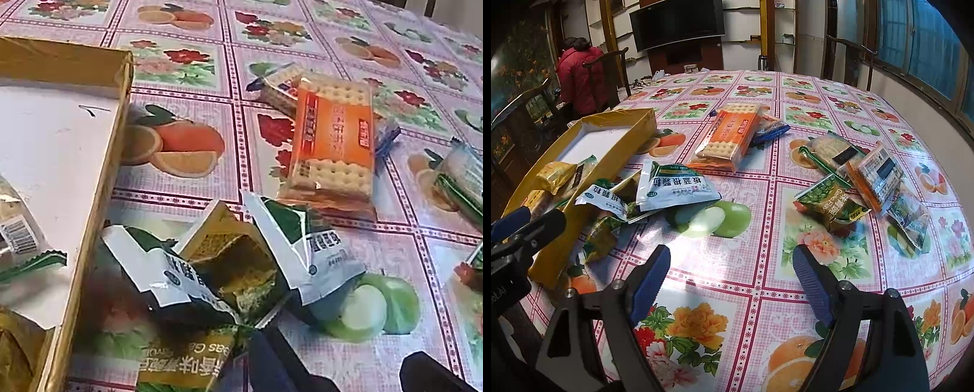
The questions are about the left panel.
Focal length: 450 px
From the look of it, point (45,300) is 182 mm from the camera.
The z-distance from the camera to the tablecloth near (187,15) is 481 mm.
Point (40,5) lies at roughly 438 mm from the camera.
Point (391,156) sits 344 mm from the camera.
